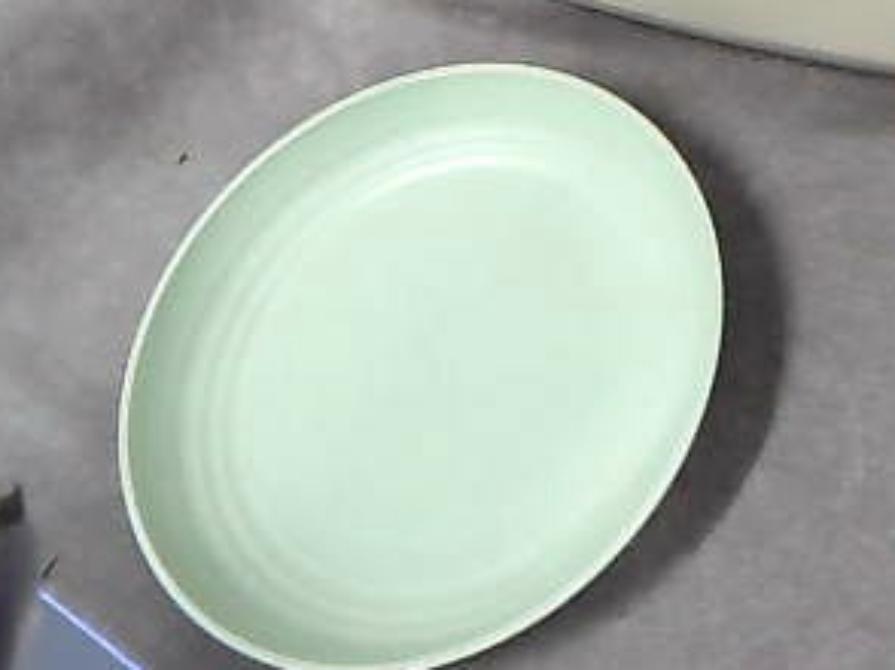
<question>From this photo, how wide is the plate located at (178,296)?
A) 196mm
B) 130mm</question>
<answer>A</answer>
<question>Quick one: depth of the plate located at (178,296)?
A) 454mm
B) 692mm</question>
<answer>A</answer>
